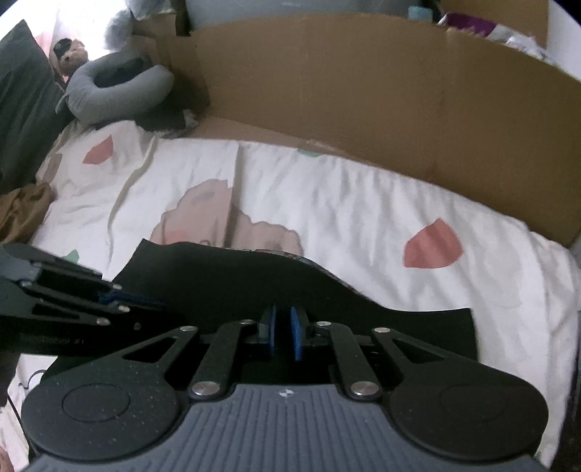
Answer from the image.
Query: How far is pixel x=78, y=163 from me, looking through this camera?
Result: approx. 16.0 in
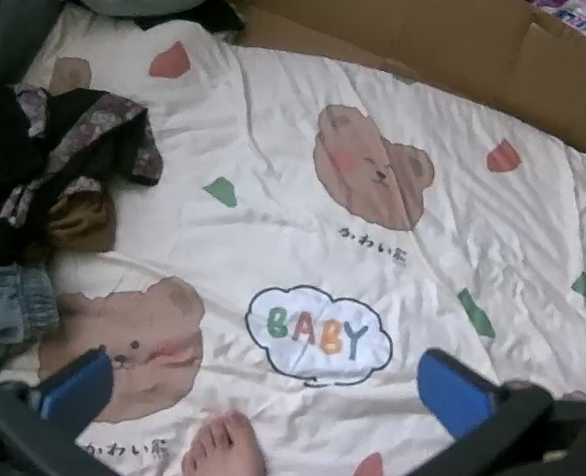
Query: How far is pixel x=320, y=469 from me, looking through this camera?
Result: approx. 21.1 in
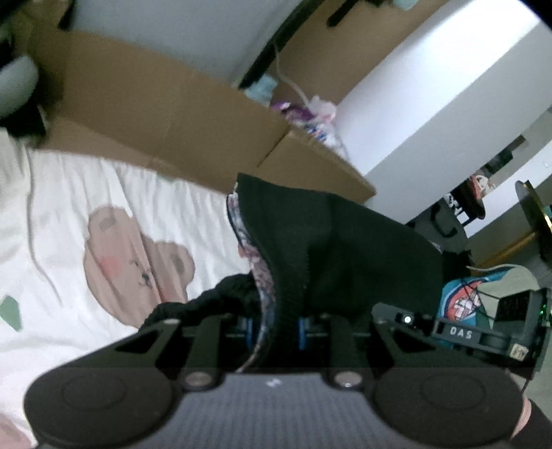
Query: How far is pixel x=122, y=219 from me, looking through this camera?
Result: approx. 14.9 in
